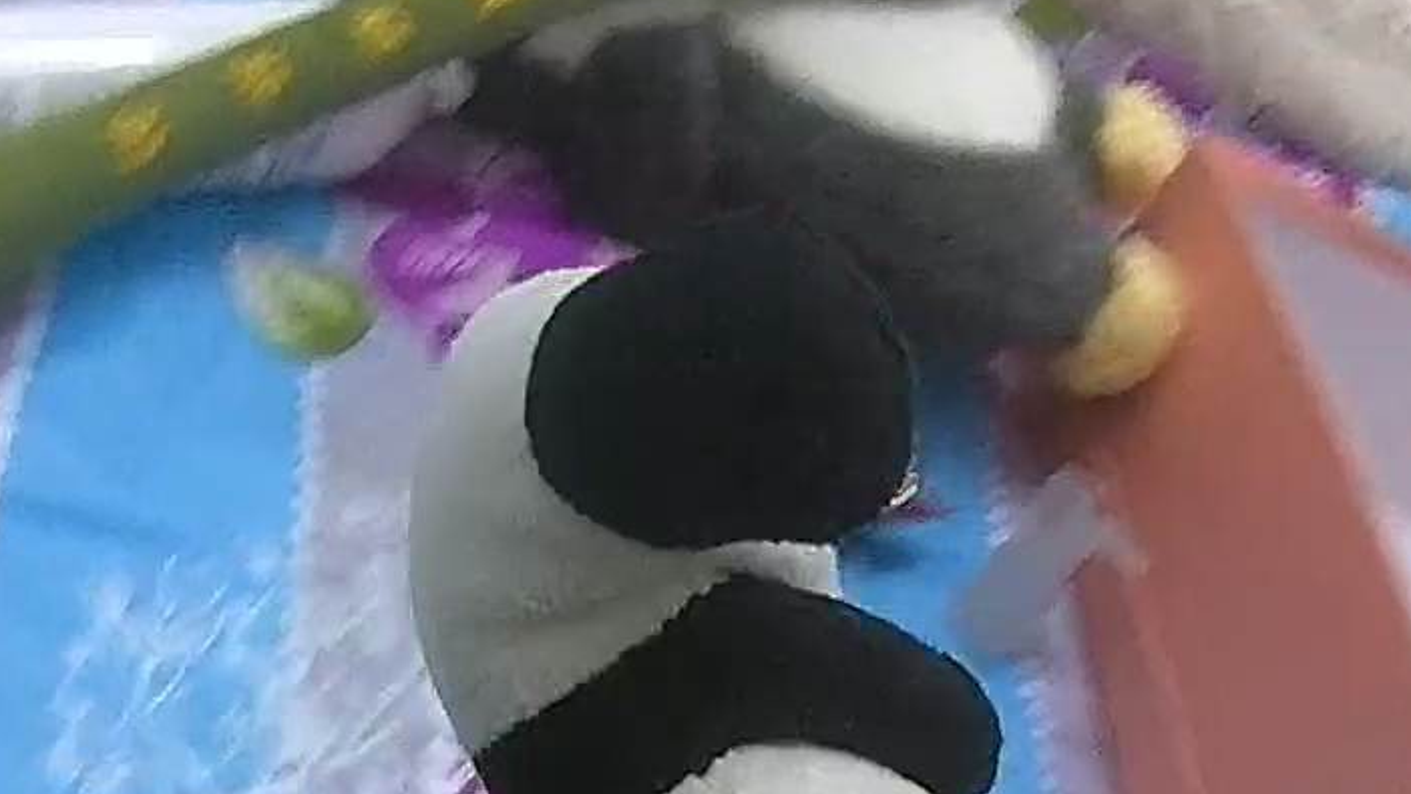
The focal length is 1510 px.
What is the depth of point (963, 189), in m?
0.454
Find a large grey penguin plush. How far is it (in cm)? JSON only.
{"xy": [915, 131], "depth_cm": 45.7}
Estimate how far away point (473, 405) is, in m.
0.146
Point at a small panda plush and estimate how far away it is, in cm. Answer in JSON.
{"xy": [724, 764], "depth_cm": 14.4}
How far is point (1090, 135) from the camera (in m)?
0.538
